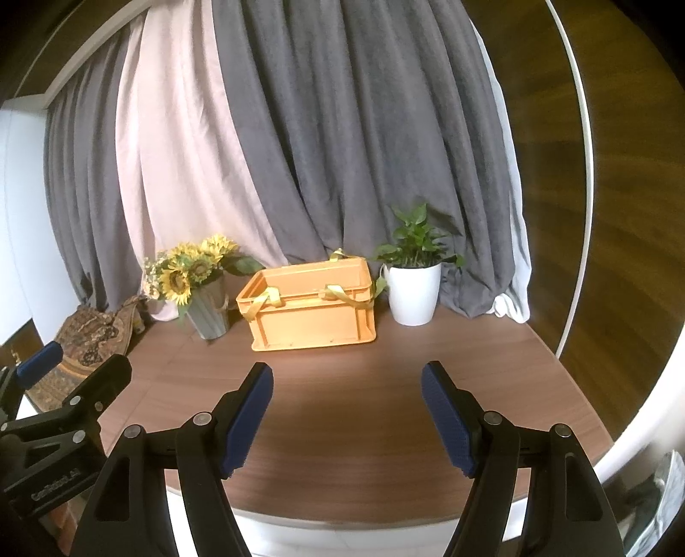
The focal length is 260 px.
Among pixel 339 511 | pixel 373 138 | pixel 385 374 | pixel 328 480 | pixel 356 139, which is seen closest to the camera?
pixel 339 511

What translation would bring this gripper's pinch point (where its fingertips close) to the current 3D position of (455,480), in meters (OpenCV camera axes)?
(0.146, 0.214, 0.140)

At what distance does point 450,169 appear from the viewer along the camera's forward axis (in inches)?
20.79

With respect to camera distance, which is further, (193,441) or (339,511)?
(339,511)

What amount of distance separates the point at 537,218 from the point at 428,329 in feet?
1.222

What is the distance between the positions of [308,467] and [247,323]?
19.81 inches

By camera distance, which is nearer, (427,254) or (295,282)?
(427,254)

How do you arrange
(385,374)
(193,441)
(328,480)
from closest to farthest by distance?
(193,441), (328,480), (385,374)

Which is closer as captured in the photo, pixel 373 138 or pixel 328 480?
pixel 328 480

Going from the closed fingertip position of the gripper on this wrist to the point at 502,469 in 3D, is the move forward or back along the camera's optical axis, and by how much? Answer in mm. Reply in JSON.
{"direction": "back", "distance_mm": 79}

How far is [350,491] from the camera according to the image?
0.281m

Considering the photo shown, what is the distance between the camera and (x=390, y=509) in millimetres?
249

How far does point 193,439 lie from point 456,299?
699mm

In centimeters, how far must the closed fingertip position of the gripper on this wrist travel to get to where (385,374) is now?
38.5

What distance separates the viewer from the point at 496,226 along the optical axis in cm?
50.6

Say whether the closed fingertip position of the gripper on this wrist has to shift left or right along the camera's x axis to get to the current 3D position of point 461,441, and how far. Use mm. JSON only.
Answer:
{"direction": "right", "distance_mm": 35}

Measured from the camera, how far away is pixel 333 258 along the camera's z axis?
2.240 ft

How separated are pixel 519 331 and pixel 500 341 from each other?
73 millimetres

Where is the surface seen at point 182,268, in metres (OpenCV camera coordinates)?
(-0.367, -0.058, 0.508)

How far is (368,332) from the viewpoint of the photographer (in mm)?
575

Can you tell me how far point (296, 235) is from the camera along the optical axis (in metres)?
0.699

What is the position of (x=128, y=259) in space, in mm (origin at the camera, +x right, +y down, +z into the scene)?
(-831, -133, 747)

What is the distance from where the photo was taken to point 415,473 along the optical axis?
293 mm

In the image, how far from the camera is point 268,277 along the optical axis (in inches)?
27.16

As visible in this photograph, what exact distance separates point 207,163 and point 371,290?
21.97 inches

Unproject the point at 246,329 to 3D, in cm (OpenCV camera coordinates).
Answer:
(-27.9, 9.8, 69.6)

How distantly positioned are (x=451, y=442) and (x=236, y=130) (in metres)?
0.820
